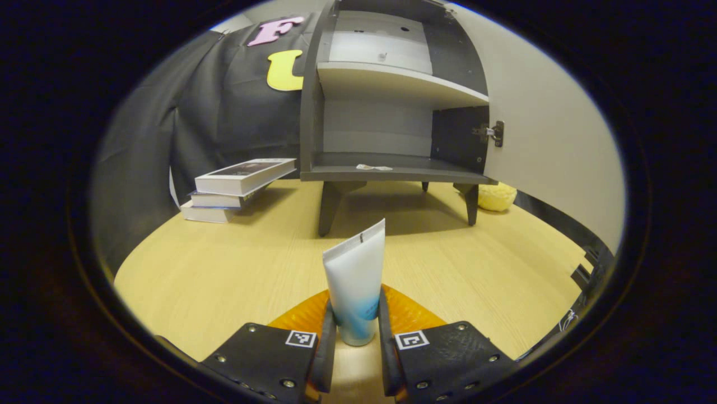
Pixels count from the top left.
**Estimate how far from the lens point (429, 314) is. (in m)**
around 0.086 metres

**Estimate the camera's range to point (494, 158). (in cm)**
around 23.7 centimetres

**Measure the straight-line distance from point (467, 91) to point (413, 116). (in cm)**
around 21.5 centimetres

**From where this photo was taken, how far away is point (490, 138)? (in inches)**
around 9.4 inches

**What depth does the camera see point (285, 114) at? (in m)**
around 0.578 metres

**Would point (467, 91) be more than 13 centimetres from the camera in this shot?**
yes

